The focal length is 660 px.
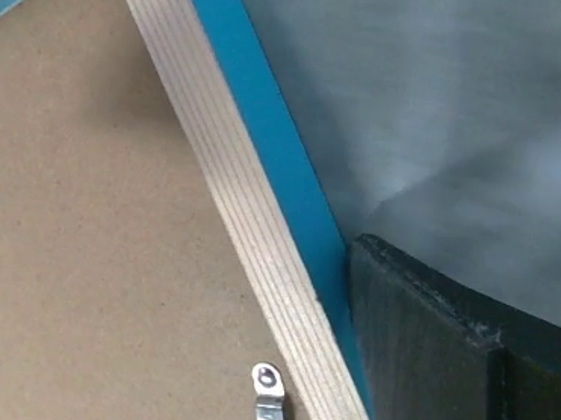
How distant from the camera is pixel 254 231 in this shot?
14.7 cm

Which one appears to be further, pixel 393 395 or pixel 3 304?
pixel 3 304

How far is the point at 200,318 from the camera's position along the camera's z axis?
172 millimetres

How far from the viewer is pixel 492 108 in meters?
0.135

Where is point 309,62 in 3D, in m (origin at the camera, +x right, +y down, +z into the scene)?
(0.006, -0.033, 0.147)

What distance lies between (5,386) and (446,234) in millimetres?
165

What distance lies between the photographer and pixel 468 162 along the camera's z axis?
0.461ft

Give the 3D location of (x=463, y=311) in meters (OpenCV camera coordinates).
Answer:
(0.026, 0.014, 0.101)

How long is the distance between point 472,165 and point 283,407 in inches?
2.96

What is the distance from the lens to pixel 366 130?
0.147 metres

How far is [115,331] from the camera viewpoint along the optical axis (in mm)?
188

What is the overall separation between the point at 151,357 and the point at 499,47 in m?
0.120

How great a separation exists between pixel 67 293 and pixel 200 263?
0.053 meters

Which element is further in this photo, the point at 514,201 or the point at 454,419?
the point at 514,201

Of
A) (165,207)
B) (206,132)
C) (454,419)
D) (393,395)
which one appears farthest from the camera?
(165,207)

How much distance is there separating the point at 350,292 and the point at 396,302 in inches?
1.25

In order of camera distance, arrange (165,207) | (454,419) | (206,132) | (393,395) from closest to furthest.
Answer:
1. (454,419)
2. (393,395)
3. (206,132)
4. (165,207)

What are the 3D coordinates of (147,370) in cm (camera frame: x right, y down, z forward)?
(-3.9, 4.6, 18.8)

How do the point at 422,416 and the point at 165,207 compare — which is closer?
the point at 422,416

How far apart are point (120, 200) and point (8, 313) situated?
0.074 metres

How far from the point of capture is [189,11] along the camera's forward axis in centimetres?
13.4

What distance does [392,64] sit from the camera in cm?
13.9

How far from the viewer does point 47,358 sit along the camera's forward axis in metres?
0.208
